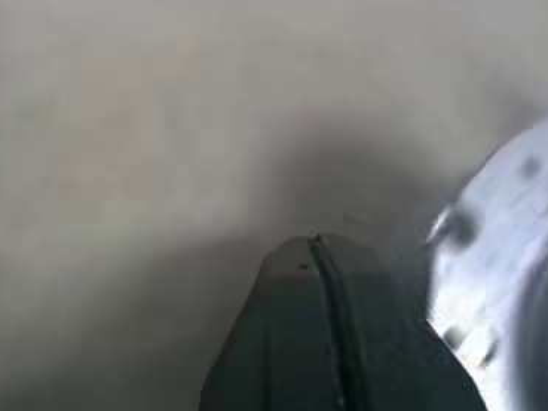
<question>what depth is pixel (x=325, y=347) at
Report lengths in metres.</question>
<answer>I'd say 0.067 metres.</answer>
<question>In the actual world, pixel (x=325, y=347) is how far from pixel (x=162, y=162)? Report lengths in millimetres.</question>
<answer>My estimate is 62 millimetres.</answer>
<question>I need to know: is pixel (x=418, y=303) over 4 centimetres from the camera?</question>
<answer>Yes</answer>
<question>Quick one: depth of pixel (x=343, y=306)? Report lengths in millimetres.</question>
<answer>Somewhere near 71 millimetres.</answer>
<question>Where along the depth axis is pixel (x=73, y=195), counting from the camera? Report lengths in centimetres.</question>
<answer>That's 10.4 centimetres.</answer>
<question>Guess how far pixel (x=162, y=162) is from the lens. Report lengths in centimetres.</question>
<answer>It's 11.6 centimetres away.</answer>
